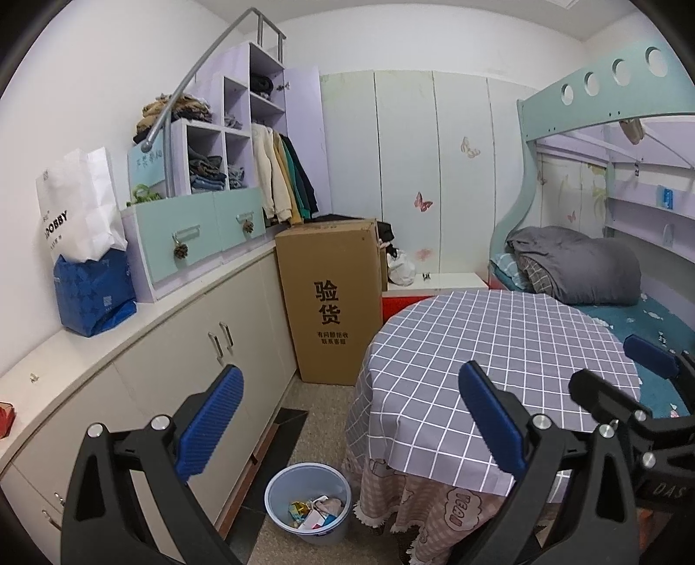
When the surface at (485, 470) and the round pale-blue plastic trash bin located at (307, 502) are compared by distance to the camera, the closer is the surface at (485, 470).
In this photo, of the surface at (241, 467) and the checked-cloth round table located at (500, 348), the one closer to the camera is the checked-cloth round table located at (500, 348).
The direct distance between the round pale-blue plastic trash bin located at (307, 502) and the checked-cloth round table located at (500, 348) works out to 31.1 in.
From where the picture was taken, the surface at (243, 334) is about 37.1 in away.
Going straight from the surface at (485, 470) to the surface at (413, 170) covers 67.3 in.
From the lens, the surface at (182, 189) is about 29.4 in away.
